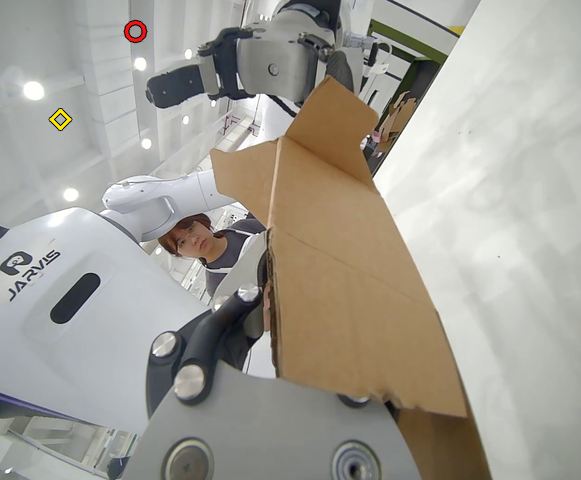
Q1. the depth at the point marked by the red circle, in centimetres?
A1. 344.3

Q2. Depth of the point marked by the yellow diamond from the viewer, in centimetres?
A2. 309.7

